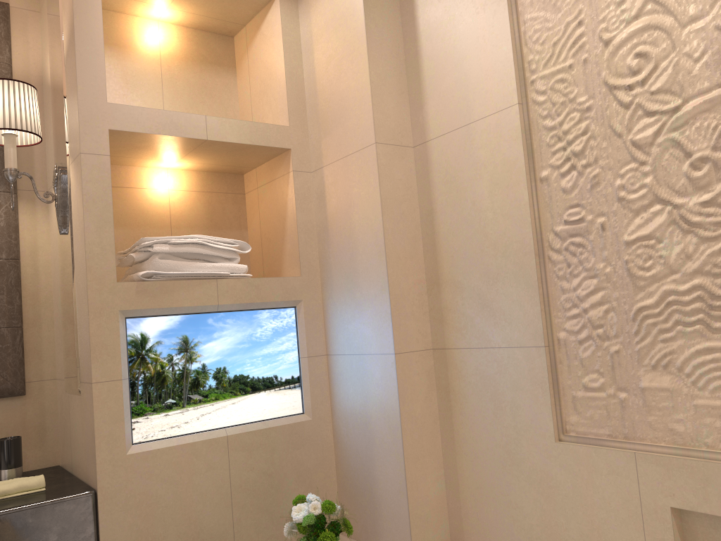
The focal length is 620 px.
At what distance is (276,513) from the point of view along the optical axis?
6.46 ft

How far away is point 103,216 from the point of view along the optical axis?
5.79 feet

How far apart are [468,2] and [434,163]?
46cm

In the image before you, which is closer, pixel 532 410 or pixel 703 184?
pixel 703 184

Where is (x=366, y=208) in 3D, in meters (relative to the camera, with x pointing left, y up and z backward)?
(-0.02, 0.19, -1.94)

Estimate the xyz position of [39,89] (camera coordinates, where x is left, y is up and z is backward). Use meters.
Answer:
(1.11, 0.63, -2.17)

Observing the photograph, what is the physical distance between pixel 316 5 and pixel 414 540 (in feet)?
5.76

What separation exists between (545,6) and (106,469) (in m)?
1.68

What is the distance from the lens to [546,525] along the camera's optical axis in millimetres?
1604

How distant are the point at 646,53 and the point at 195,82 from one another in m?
1.63

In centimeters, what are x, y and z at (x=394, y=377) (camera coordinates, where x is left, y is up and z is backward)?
(-10, -32, -185)

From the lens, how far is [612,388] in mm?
1474

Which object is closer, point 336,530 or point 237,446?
point 336,530

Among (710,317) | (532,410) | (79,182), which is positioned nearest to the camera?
(710,317)

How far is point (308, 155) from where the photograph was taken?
220 centimetres

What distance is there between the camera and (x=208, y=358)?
192cm

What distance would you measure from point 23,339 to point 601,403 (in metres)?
1.77

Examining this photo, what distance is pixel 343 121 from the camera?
2.03 meters

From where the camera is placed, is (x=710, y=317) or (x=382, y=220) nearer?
(x=710, y=317)

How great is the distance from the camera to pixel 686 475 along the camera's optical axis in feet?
4.30

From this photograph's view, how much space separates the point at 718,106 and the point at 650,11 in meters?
0.28

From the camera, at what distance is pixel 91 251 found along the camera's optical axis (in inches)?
68.4

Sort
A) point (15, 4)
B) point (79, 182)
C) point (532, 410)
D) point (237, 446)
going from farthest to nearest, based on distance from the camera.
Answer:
point (15, 4), point (237, 446), point (79, 182), point (532, 410)
